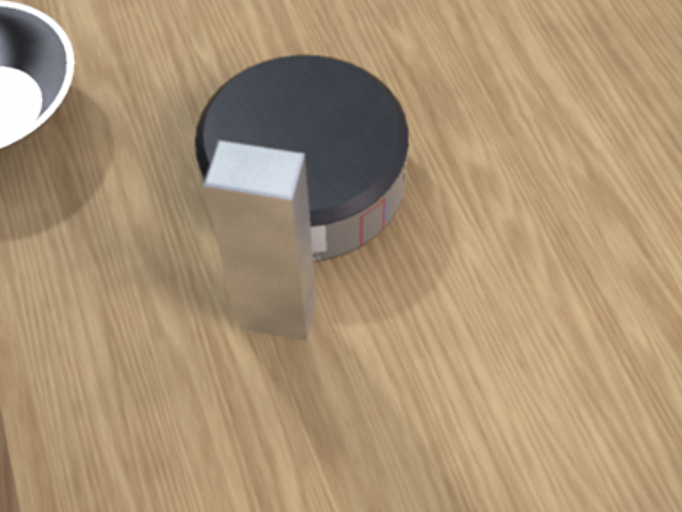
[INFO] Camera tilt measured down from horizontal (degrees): 60
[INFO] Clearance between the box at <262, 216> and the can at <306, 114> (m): 0.014
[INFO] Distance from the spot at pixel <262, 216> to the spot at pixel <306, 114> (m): 0.097
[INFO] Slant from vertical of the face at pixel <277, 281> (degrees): 0
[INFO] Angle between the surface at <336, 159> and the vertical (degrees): 90
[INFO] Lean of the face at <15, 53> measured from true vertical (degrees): 47
